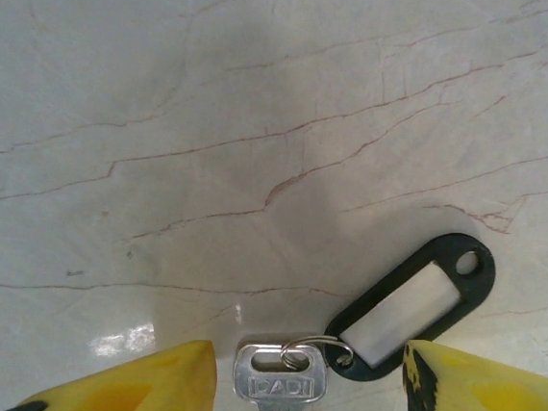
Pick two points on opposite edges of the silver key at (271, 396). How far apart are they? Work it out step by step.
Real span ~ 2.2 cm
Endpoints: (239, 396), (322, 396)
Span in pixels = 322 - 239 = 83 px
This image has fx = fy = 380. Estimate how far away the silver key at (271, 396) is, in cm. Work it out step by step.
Depth = focal length * real span / span in pixels = 380 * 2.2 / 83 = 10.1 cm
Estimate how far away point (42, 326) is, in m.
0.093
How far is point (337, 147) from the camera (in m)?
0.083
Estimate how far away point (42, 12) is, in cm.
7.2
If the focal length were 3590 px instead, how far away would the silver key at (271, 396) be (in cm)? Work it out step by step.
Depth = focal length * real span / span in pixels = 3590 * 2.2 / 83 = 95.2 cm
